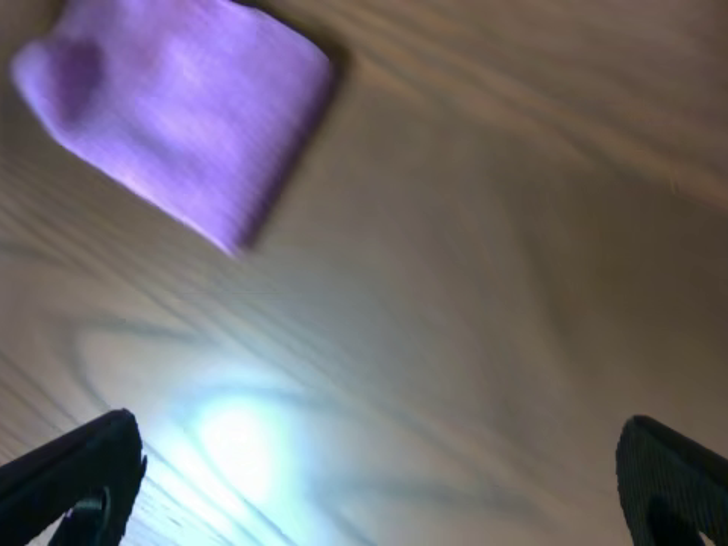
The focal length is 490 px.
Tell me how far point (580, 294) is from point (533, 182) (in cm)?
6.6

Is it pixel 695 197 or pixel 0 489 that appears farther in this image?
pixel 695 197

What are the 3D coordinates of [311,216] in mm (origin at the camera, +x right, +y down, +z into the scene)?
(-31, -34, 291)

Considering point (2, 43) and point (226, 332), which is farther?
point (2, 43)

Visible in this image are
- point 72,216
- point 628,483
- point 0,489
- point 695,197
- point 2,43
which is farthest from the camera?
point 2,43

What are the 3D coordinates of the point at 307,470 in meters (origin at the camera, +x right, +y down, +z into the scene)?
(-0.031, 0.109, 0.272)

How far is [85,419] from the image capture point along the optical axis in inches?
11.84

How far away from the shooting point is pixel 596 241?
0.260 m

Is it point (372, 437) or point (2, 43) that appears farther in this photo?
point (2, 43)

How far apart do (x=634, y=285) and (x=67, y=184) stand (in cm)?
35.1

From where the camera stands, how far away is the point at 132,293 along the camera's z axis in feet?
1.004

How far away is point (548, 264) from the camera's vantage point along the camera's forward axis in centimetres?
26.3

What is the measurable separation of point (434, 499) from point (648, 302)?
5.98 inches

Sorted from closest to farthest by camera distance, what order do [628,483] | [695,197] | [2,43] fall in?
[628,483], [695,197], [2,43]

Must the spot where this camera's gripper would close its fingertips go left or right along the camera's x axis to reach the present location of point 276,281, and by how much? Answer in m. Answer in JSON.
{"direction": "left", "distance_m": 0.052}

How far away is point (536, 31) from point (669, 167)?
10.8 cm

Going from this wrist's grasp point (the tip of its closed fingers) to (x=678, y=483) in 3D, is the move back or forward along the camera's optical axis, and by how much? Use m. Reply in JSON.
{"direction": "back", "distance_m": 0.023}

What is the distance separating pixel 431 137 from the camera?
0.284 m

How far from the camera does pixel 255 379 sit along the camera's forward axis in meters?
0.284

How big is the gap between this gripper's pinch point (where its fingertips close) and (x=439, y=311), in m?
0.180

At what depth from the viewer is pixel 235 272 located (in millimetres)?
295

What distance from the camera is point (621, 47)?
0.888ft

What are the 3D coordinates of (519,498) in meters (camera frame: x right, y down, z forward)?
(0.080, 0.116, 0.251)

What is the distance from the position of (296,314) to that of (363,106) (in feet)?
0.426

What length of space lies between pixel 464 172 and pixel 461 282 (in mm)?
63

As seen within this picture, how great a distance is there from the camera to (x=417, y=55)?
29.2 centimetres

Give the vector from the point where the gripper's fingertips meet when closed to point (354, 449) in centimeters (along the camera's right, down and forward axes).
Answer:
(-0.7, 6.2, 17.4)
